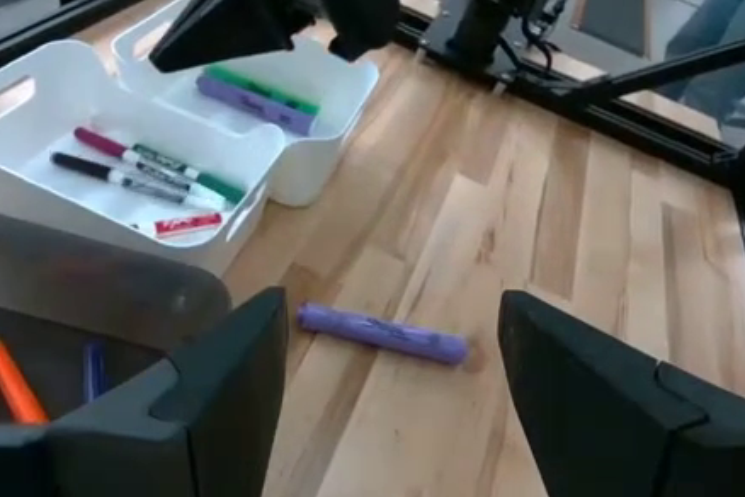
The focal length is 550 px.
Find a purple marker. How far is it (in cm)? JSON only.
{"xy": [412, 339], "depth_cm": 38.6}
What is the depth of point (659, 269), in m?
0.529
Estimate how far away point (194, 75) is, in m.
0.545
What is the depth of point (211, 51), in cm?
32.5
